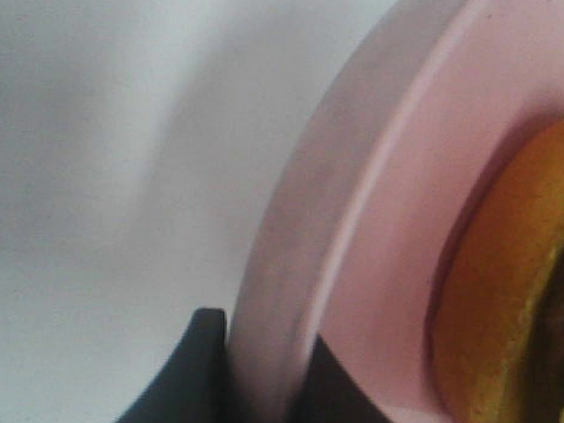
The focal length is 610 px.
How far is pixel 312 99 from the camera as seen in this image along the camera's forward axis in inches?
8.69

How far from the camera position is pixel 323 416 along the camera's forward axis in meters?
0.082

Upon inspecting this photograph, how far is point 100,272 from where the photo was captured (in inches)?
6.83

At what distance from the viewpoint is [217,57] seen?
0.625 ft

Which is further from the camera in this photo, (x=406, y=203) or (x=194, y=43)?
(x=194, y=43)

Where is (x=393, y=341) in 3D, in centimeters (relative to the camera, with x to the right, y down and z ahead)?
(2.5, 3.0, 14.2)

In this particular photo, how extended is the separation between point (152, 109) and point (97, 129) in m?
0.018

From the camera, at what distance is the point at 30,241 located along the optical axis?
0.159 m

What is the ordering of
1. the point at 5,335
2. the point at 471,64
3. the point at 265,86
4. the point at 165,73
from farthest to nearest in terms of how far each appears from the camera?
the point at 265,86 → the point at 165,73 → the point at 5,335 → the point at 471,64

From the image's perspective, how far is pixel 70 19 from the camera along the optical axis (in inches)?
6.20

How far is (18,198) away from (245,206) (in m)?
0.076

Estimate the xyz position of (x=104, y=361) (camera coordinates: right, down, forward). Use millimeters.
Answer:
(-53, 45, 179)

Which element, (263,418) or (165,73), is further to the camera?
(165,73)

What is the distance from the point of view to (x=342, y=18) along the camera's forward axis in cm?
22.5

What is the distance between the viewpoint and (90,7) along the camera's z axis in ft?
0.527

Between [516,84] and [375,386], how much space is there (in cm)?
7.4

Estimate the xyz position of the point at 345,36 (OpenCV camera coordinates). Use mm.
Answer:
(23, -65, 227)

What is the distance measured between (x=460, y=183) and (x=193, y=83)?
3.45 inches

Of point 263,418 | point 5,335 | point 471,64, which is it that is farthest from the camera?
point 5,335

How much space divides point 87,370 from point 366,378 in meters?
0.085

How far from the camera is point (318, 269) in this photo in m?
0.079

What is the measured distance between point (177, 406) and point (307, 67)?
0.519 feet
